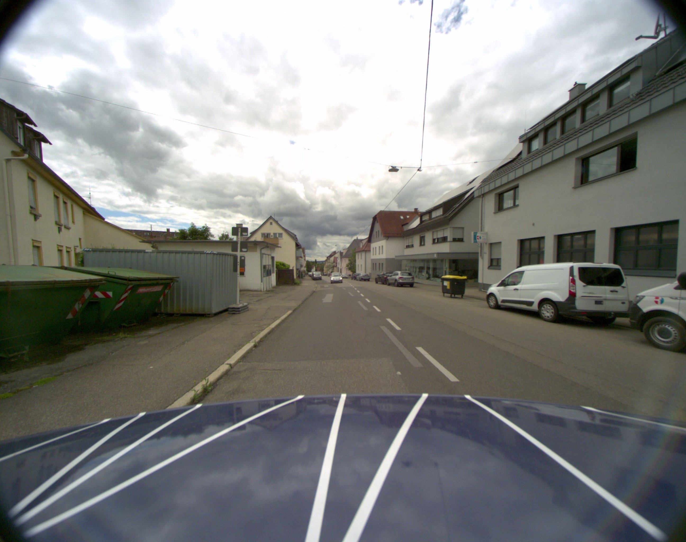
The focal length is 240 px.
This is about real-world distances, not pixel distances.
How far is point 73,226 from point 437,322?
78.4 ft

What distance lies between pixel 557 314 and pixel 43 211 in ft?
72.8

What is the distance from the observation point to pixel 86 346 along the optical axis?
5.23m

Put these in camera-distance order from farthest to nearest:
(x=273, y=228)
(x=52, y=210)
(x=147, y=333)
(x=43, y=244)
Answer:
(x=273, y=228) > (x=52, y=210) > (x=43, y=244) > (x=147, y=333)

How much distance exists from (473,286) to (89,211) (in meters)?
35.0

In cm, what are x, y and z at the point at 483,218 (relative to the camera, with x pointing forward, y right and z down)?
(1741, 1009, -395)

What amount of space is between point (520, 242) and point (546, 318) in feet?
27.6

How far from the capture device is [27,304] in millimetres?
3849

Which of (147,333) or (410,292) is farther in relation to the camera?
(410,292)

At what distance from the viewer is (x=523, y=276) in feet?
28.2

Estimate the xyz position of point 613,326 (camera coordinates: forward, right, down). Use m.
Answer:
(7.05, 7.88, 1.53)

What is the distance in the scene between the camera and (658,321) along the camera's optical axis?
16.2 feet

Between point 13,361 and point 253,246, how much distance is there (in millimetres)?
15941

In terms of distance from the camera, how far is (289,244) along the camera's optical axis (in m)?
52.6

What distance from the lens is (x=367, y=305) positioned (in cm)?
1197

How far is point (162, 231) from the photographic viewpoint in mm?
60347

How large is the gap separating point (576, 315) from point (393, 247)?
36976 mm

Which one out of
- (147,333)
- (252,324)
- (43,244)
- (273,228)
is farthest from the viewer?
(273,228)

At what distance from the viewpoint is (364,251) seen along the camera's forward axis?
59.2 meters

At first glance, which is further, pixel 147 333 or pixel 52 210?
pixel 52 210

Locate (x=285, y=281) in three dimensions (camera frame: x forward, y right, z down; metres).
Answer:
(28.72, -7.02, 1.00)

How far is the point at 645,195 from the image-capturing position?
26.9 feet

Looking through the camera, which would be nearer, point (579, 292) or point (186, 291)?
point (579, 292)
